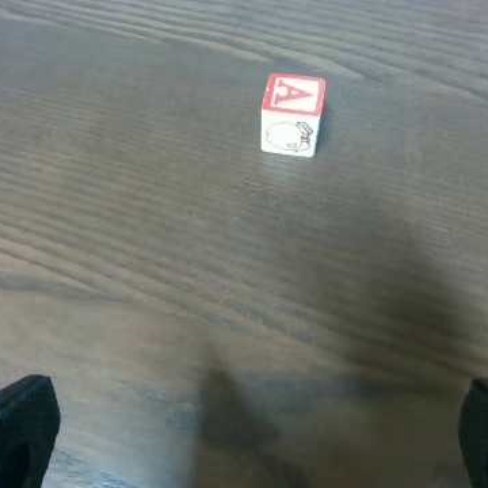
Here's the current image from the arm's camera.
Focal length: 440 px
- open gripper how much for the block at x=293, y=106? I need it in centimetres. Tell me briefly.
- Side to side, the width of the block at x=293, y=106 is about 3.0 centimetres.
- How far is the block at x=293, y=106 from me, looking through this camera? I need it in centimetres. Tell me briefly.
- Along the camera's viewing axis, the block at x=293, y=106 is 22.4 centimetres out.
